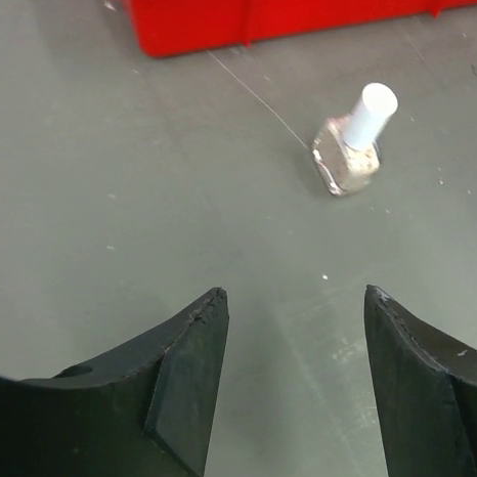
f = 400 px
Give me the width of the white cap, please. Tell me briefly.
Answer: From the image, the width of the white cap is estimated at 1.6 centimeters.
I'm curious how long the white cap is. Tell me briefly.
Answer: The physical length of the white cap comes to roughly 3.3 centimeters.
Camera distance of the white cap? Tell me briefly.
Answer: The z-distance from the camera to the white cap is 17.6 centimeters.
